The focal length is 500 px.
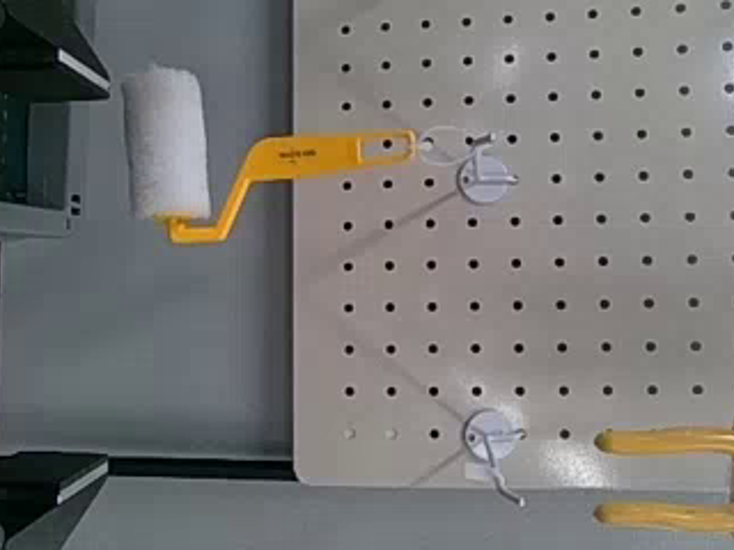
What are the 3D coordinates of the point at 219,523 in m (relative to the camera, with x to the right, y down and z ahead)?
(-0.115, 0.193, 0.377)

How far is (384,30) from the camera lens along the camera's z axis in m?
0.358

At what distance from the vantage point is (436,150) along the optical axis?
0.350 meters

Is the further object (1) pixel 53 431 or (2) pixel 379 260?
(1) pixel 53 431

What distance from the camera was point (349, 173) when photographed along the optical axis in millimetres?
353

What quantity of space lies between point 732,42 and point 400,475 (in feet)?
1.215

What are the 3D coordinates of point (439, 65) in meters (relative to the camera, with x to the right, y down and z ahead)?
(0.051, -0.149, 0.353)

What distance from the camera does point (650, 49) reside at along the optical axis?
0.346 m

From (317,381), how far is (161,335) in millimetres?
135

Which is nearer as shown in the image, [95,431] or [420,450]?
[420,450]

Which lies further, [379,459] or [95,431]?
[95,431]

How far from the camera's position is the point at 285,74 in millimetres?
391

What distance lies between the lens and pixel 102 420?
0.382 metres

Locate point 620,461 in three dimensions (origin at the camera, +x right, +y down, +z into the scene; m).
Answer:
(0.167, 0.124, 0.332)

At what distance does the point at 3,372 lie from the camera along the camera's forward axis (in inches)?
15.30

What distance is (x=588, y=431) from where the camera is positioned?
333 millimetres

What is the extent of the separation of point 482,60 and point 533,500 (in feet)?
1.055

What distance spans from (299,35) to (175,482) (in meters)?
0.355

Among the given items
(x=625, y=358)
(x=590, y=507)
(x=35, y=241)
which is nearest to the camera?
(x=625, y=358)

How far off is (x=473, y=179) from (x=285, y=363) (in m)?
0.193

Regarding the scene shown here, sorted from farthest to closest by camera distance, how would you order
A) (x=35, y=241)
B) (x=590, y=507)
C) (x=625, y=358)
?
1. (x=35, y=241)
2. (x=590, y=507)
3. (x=625, y=358)

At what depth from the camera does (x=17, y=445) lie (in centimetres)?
38.3

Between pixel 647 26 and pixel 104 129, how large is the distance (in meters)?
0.415
